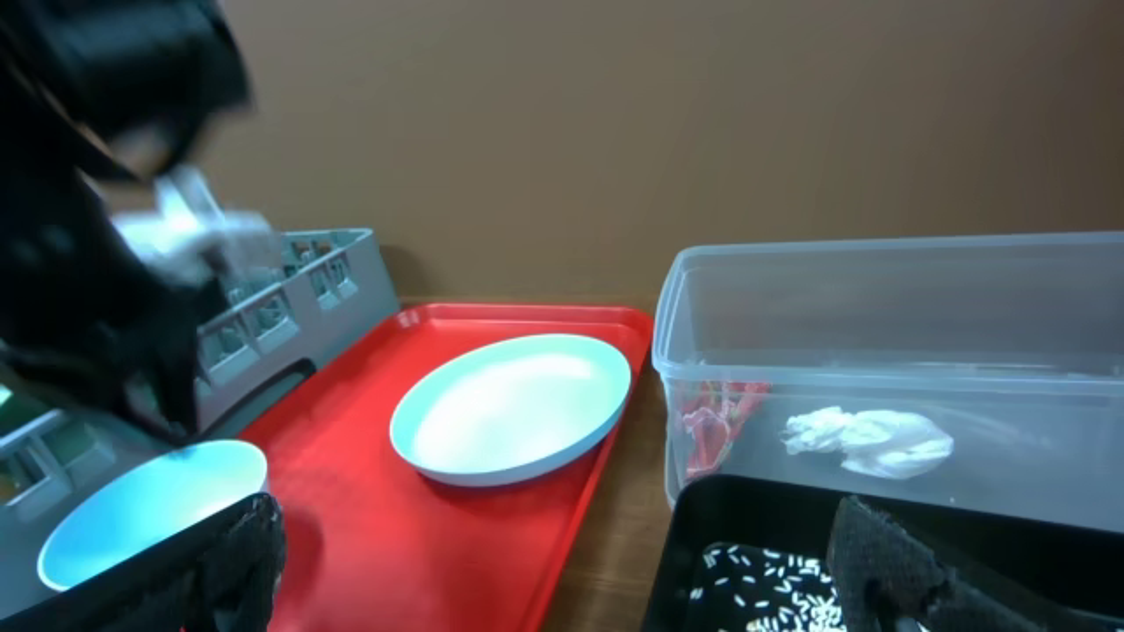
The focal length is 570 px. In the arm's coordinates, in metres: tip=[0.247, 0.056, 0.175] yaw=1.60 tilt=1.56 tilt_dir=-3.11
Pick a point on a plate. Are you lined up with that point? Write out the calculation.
Plate: pixel (517, 404)
Going straight down, the gripper lands: below the picture
Gap right in the picture ≈ -0.059 m
Gap up in the picture ≈ 0.315 m
Picture right, in the arm's axes = (cos(yaw), sin(yaw)) = (cos(1.60), sin(1.60)) = (-0.029, 1.000)
Picture up, in the arm's axes = (-sin(yaw), cos(yaw)) = (-1.000, -0.029)
Move = gap right × picture right + gap up × picture up = -0.059 × (-0.029, 1.000) + 0.315 × (-1.000, -0.029) = (-0.313, -0.068) m
Goal = tip + move = (0.247, 0.056) + (-0.313, -0.068) = (-0.066, -0.012) m
Length of the move = √((-0.313)² + (-0.068)²) = 0.320 m
Lined up (within 0.02 m)? 0.320 ≥ 0.02, so no
